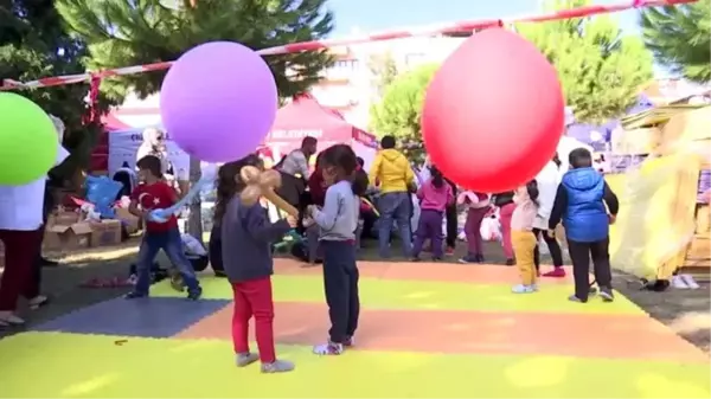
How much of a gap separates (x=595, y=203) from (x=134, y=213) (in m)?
4.05

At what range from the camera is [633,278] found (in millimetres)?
8094

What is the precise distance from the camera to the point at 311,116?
16.0 m

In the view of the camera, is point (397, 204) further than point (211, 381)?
Yes

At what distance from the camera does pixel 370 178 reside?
10086 millimetres

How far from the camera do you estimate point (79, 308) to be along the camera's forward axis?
6.46 m

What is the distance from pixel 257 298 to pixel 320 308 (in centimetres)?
195

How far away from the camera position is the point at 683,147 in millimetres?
8320

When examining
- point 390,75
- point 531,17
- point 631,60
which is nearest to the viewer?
point 531,17

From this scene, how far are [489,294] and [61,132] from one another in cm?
420

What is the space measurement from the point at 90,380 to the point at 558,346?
310 cm

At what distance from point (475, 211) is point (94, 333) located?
5.35 meters

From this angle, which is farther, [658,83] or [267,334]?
[658,83]

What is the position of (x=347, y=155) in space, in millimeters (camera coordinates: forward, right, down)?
(4820, -51, -288)

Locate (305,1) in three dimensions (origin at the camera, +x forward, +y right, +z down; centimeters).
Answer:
(999, -69, -270)

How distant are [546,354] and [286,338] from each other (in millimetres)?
1851

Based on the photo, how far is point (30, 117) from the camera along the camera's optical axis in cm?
410

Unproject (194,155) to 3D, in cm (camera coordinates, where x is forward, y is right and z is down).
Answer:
(413, -90, -25)

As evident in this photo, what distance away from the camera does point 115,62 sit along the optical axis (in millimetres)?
9062

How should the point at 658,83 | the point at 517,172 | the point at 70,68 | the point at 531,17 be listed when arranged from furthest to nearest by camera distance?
1. the point at 658,83
2. the point at 70,68
3. the point at 531,17
4. the point at 517,172

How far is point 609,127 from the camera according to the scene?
22984 mm

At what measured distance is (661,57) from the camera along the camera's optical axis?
1131 cm
